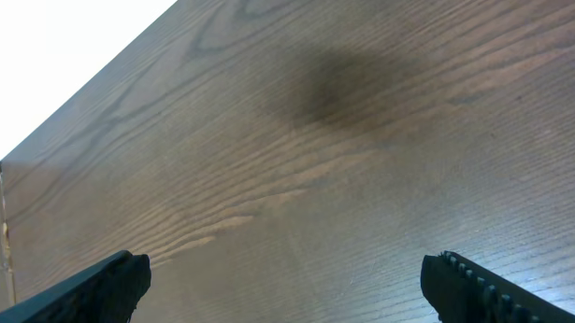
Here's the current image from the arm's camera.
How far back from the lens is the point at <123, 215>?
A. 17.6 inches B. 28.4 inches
A. 17.6 inches
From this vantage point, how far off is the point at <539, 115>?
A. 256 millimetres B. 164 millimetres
A. 256 millimetres
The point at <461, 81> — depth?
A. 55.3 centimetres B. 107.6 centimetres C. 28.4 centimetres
C. 28.4 centimetres
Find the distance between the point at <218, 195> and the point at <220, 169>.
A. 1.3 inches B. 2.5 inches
A. 1.3 inches
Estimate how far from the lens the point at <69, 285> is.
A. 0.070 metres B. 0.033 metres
A. 0.070 metres
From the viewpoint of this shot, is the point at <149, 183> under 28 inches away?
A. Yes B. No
A. Yes
